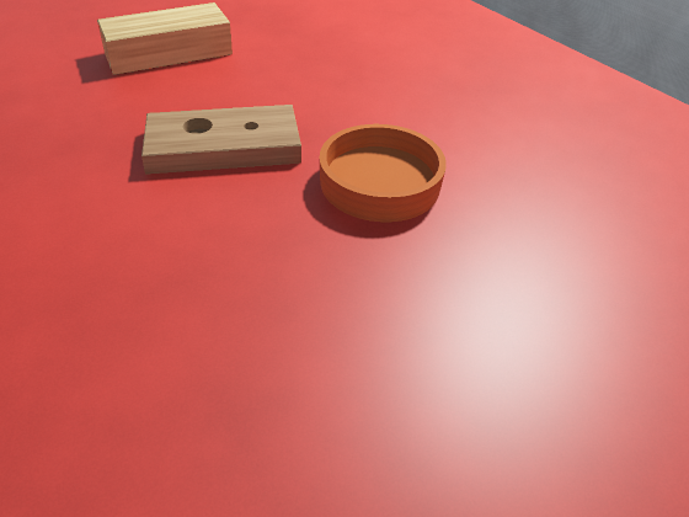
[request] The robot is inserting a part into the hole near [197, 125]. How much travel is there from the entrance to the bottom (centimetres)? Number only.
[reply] 0.6
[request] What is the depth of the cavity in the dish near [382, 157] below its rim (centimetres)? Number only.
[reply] 1.0
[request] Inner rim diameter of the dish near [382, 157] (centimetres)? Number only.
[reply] 4.6
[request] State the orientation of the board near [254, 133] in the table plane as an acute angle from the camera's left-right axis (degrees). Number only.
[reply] 10
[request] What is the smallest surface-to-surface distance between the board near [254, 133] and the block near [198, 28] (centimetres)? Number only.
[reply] 6.1
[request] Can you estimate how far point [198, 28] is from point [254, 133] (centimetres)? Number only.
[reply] 9.7
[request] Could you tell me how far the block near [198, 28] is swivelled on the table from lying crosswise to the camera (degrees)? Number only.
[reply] 25
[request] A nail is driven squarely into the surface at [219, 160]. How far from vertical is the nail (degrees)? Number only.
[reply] 90
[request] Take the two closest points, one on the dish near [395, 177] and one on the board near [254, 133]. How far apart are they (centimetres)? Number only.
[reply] 1.0
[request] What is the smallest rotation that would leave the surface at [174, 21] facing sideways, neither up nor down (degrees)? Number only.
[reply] 90
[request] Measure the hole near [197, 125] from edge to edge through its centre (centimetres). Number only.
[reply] 1.3
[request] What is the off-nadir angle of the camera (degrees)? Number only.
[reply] 46
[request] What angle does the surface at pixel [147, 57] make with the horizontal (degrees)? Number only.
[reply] 90
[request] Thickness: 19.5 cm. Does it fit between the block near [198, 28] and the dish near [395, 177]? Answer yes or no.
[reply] No.
